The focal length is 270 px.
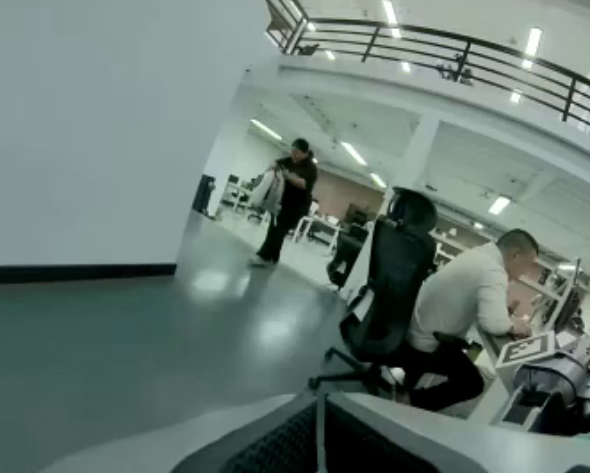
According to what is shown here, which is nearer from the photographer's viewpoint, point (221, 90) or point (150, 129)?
point (150, 129)

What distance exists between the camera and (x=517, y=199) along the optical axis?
4.139m

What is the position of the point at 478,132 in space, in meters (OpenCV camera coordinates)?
(2.219, -1.325, 2.816)

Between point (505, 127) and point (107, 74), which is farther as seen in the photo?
point (505, 127)

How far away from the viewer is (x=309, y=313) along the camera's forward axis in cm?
262.0

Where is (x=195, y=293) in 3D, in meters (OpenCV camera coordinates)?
(-0.794, 0.441, 2.040)

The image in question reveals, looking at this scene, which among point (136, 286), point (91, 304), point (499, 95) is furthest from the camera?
point (499, 95)

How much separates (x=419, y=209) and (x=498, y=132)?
260.3cm

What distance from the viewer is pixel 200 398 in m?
1.064

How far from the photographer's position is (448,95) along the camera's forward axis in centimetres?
296.9

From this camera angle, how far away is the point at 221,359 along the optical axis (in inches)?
55.44

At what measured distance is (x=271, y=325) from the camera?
2058 mm

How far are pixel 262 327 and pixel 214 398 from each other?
2.892 feet

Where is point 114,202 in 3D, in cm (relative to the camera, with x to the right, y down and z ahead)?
(-113.6, -23.1, 155.3)

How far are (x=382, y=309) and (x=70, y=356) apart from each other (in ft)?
4.977

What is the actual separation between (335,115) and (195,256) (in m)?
3.981

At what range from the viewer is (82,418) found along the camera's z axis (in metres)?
0.711

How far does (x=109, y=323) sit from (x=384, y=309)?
4.857 feet

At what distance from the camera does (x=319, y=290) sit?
11.772ft

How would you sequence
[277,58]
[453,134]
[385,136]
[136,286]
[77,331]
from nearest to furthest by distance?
[77,331]
[136,286]
[453,134]
[277,58]
[385,136]

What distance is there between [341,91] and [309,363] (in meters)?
3.824

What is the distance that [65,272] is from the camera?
139.9 cm

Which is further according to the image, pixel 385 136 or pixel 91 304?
pixel 385 136
